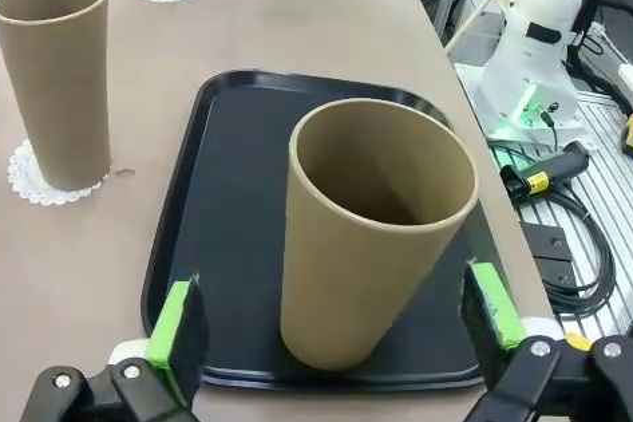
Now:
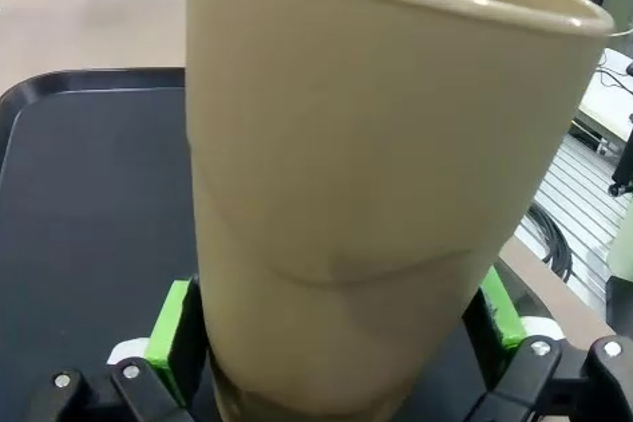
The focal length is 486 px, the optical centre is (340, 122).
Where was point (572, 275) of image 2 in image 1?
[606, 305]
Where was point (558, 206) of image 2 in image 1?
[625, 244]
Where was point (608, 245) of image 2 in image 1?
out of view
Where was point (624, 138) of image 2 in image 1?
out of view
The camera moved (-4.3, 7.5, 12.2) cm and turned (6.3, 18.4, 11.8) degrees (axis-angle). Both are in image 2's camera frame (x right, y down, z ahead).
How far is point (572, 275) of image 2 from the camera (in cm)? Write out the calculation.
Match in image 1: (606, 305)
Lens distortion: too large to triangulate
Estimated depth: about 47.7 cm
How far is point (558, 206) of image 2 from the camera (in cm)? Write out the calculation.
Match in image 1: (625, 244)
Lens distortion: too large to triangulate
Estimated depth: about 60.0 cm
